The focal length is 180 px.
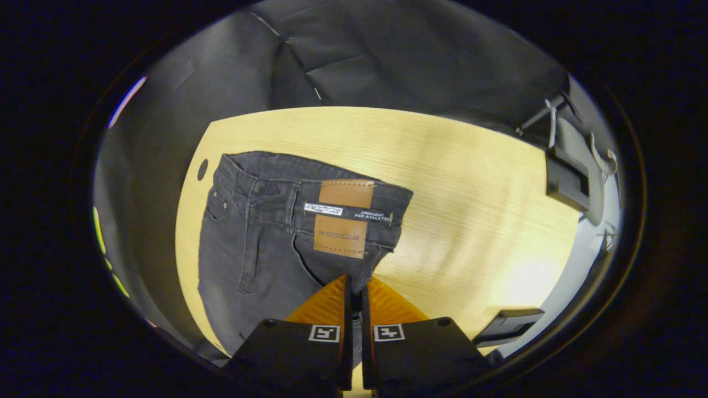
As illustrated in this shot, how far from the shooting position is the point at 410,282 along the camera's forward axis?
129 mm

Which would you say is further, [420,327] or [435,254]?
[435,254]

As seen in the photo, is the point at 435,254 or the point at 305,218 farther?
the point at 305,218

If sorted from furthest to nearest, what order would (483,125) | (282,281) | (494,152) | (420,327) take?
(483,125), (282,281), (494,152), (420,327)

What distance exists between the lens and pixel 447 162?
130 millimetres

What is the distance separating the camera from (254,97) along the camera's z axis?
0.395m

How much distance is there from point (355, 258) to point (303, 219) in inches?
2.42

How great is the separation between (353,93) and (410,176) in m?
0.772

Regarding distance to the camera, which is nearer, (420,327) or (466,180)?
(420,327)

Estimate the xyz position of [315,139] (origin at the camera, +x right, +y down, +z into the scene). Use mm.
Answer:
(-45, -82, 185)

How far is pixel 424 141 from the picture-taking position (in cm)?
13.9

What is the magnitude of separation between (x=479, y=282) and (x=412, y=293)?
60mm

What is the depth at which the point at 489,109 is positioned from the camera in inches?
24.65

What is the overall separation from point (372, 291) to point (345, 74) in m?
0.816

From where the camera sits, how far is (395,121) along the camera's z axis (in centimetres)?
15.1

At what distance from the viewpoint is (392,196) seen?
14.1 centimetres

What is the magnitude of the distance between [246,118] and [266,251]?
29.0cm

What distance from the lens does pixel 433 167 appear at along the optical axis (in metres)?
0.134

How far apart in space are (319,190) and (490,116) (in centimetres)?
112.2

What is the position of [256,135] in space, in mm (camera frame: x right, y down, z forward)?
(-155, -122, 232)

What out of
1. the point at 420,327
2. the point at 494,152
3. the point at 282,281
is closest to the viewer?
the point at 420,327

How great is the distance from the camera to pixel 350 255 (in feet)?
0.461

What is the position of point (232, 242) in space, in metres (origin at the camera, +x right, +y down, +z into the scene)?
(-0.165, 0.059, 0.193)
